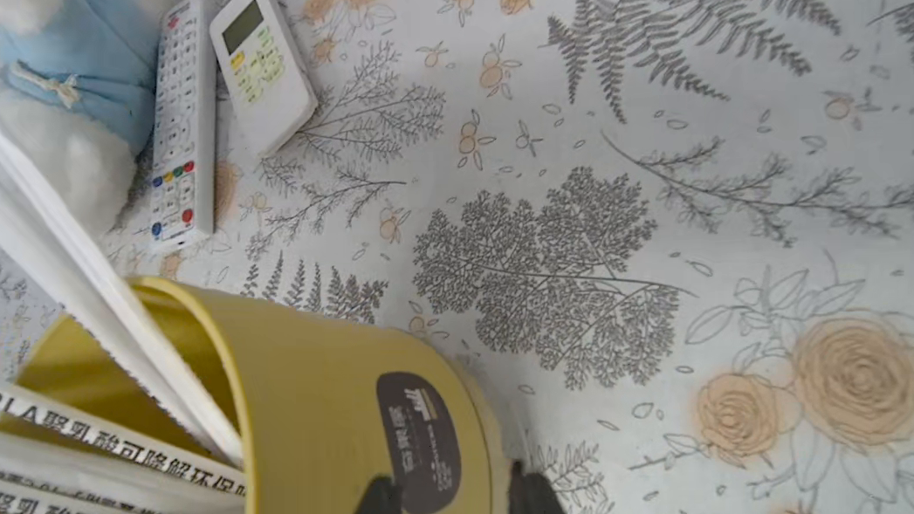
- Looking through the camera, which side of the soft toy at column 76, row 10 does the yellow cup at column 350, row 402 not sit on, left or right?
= left
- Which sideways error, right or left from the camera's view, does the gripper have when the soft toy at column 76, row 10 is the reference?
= right
